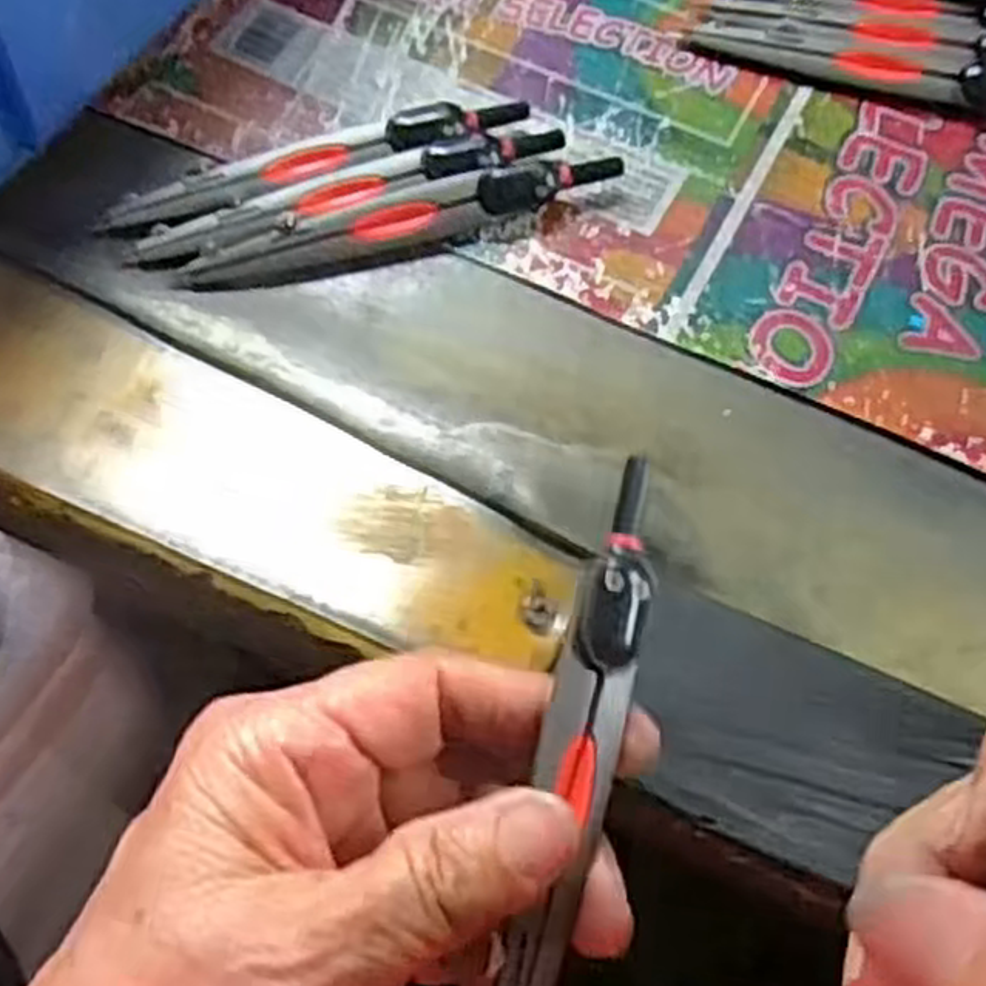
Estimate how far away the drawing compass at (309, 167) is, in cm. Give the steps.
Edge pixels: (98, 222), (520, 100)
True size ~ 12.8 cm
Apparent size = sqrt((520 - 98)**2 + (222 - 100)**2) = 439 px
Focal length ~ 1120 px
Depth = focal length * true size / apparent size = 1120 * 12.8 / 439 = 32.7 cm
